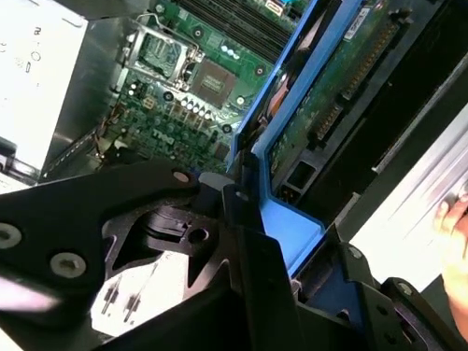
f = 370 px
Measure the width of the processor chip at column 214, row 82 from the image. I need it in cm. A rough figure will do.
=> 4 centimetres
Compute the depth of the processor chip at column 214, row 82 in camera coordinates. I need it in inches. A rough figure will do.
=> 16 inches
